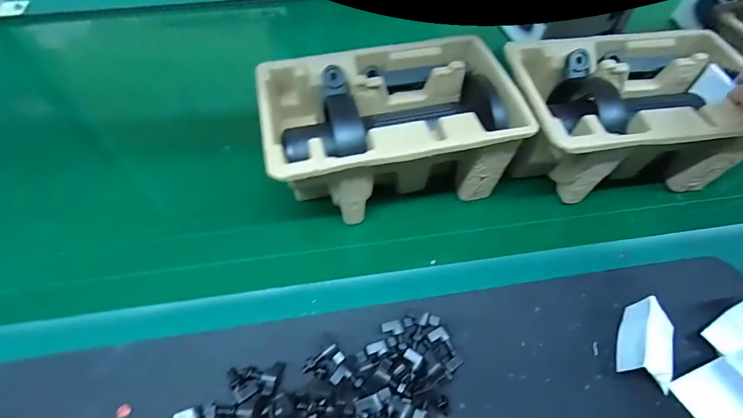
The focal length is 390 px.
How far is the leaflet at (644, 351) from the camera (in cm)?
30.2
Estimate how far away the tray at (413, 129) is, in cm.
38.3
